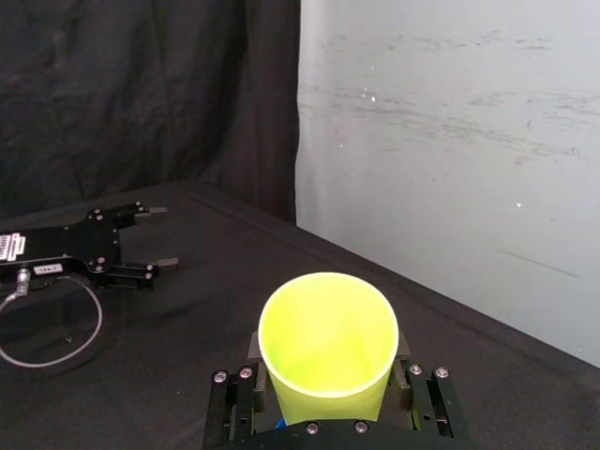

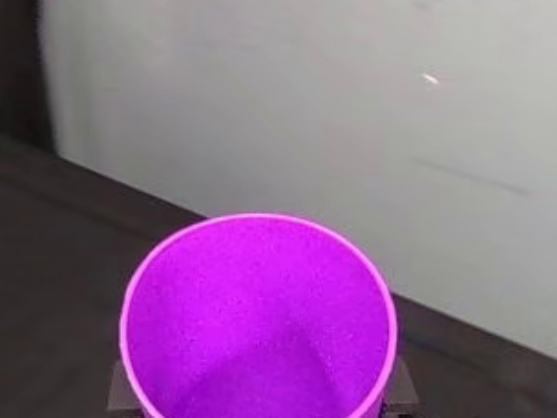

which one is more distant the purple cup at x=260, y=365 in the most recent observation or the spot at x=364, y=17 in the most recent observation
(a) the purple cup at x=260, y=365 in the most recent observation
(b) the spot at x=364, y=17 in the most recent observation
b
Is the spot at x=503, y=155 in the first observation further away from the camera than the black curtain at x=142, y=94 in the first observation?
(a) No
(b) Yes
a
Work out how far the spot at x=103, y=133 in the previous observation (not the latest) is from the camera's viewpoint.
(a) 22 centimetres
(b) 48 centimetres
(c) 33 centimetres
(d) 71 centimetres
d
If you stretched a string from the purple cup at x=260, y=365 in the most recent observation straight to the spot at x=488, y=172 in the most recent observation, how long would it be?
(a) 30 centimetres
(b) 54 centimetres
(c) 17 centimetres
b
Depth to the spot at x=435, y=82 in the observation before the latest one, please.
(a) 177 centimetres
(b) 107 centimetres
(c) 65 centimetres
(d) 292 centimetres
c
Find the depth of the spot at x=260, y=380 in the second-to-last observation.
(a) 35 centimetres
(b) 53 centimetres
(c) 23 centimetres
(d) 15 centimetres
d
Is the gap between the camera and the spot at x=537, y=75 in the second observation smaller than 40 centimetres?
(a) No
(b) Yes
a
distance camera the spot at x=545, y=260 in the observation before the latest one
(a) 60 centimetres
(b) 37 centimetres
a
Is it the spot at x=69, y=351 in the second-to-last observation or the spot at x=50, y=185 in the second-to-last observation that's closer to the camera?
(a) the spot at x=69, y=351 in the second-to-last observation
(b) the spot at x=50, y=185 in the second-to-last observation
a
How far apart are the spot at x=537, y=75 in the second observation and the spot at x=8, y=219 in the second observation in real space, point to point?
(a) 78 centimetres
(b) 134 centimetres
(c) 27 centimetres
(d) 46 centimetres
d
